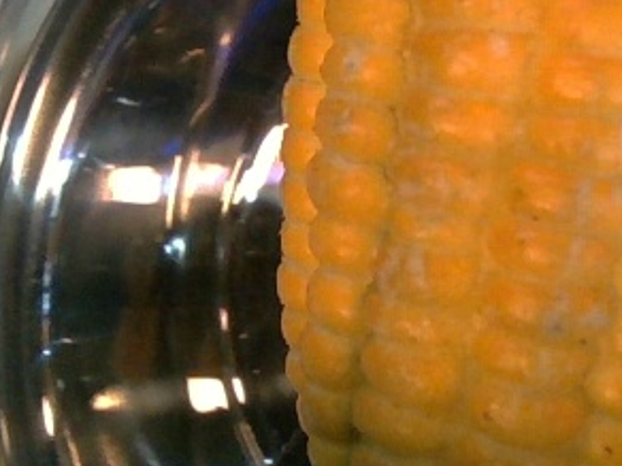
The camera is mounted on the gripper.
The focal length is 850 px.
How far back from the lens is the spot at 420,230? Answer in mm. Roughly 60 mm from the viewpoint.
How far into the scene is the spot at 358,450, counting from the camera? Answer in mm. Maybe 66 mm.
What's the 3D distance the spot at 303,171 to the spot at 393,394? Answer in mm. Roughly 18 mm.
